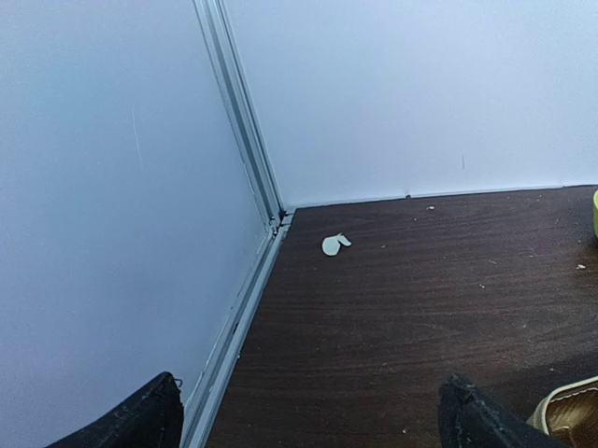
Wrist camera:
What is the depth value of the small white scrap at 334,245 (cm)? Depth: 38.1 cm.
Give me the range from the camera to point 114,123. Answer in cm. Around 22.1 cm.
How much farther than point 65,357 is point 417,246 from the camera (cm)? That's about 19.0 cm.
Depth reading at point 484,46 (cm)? Around 32.2 cm.
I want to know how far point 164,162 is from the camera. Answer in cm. Looks like 28.6 cm.
